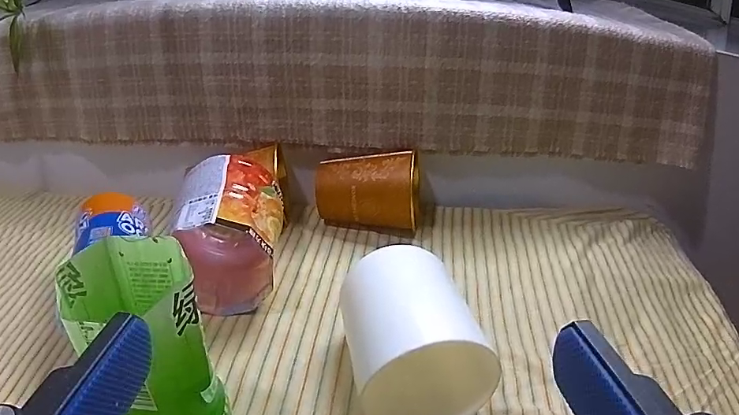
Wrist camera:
Hey, quick question: would the copper-coloured cup located at x=367, y=189 be narrow enough for the gripper if the fingers open to 0.03 meters? Answer yes or no. No.
If a person carried the white cup located at x=415, y=341 to the copper-coloured cup located at x=367, y=189, would they be moving it farther from the camera or closer to the camera? Farther.
In the image, to move the copper-coloured cup located at x=367, y=189 to the white cup located at x=415, y=341, is the direction down or up? Down.
